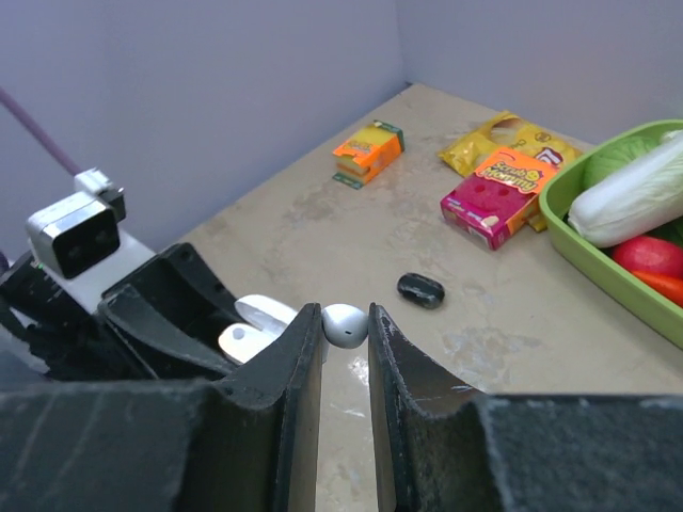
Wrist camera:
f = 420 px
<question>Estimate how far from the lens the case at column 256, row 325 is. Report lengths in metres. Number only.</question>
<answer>0.266</answer>
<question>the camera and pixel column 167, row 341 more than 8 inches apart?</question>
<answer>yes</answer>
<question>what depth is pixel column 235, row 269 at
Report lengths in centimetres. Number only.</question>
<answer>69.3</answer>
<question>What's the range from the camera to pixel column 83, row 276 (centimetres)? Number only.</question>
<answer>26.3</answer>
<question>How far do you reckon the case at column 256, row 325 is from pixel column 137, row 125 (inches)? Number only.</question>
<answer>22.0</answer>
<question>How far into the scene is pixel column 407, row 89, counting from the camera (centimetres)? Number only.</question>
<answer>93.7</answer>
